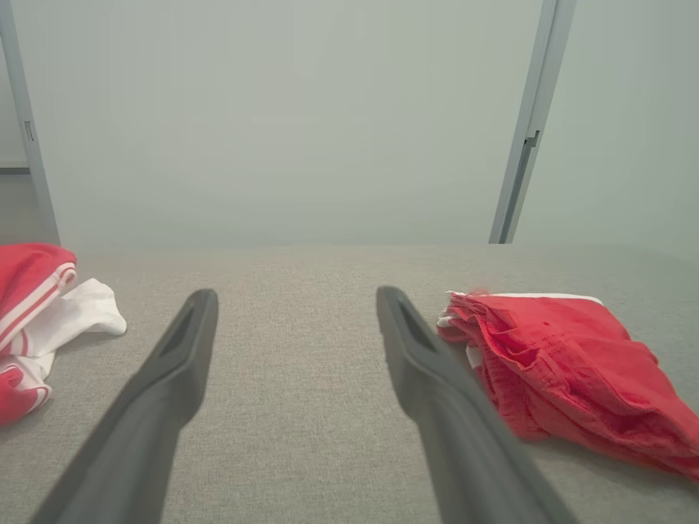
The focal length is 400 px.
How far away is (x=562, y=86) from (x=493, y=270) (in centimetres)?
56.9

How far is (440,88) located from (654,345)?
0.60 meters

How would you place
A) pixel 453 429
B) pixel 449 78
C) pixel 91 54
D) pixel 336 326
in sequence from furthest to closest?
pixel 449 78
pixel 91 54
pixel 336 326
pixel 453 429

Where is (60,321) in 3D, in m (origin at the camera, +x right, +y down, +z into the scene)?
(-0.231, 0.048, 0.294)

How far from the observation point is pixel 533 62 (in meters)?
0.83

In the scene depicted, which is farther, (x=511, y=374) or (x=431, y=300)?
(x=431, y=300)

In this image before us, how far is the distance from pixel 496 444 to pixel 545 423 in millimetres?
237

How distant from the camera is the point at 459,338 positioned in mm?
346

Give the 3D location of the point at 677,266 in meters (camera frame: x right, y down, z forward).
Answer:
(0.449, 0.006, 0.592)

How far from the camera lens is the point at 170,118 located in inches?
28.32

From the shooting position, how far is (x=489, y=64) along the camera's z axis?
0.81 m

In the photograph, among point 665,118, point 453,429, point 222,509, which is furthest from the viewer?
point 665,118

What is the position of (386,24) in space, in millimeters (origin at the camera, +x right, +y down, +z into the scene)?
(64, -429, 741)

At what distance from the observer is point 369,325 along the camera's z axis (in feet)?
1.21

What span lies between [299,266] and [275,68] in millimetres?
443

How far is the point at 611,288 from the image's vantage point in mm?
495

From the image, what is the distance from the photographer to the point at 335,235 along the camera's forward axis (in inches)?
35.04

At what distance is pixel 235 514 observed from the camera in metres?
0.21

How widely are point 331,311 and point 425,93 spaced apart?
0.59m

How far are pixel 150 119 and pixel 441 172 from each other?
59.2cm

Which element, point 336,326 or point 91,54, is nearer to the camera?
point 336,326

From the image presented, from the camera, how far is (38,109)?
662mm

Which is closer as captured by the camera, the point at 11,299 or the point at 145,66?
the point at 11,299
